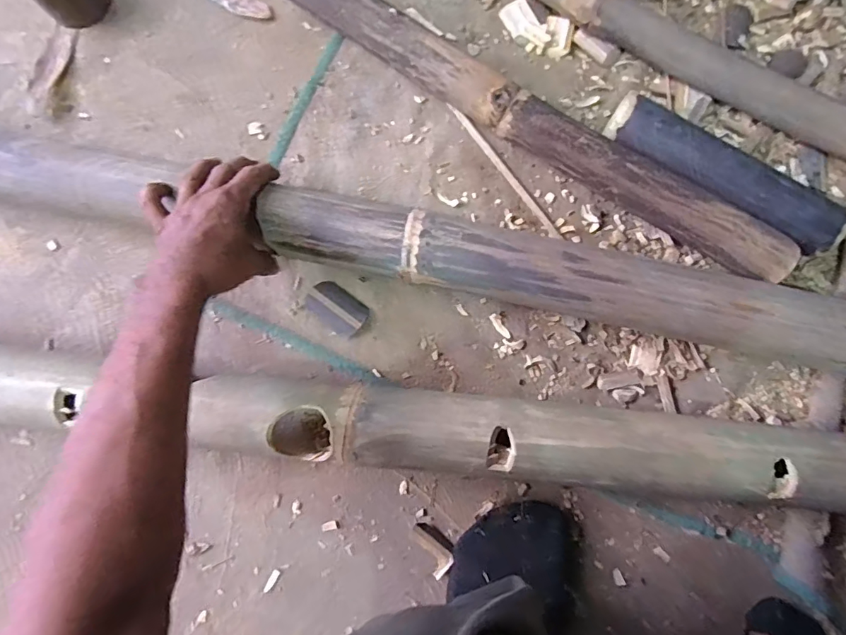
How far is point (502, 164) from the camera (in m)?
0.55
